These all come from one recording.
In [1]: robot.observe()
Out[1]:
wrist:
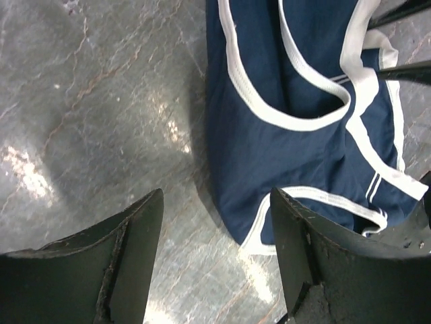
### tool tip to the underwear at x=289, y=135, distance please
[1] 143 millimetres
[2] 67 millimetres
[2]

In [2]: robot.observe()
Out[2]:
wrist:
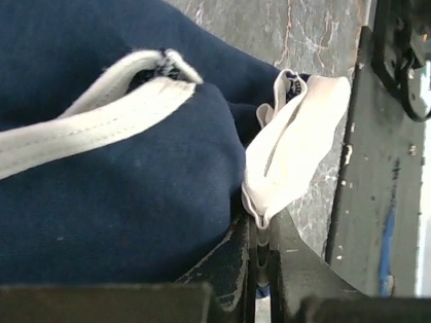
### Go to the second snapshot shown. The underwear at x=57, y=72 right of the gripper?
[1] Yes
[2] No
[2]

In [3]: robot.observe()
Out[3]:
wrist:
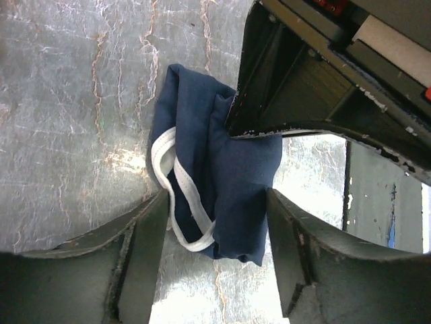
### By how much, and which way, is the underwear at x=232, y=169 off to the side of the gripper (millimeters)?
9 millimetres to the right.

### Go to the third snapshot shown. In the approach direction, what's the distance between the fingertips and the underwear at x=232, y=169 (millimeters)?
10 millimetres.

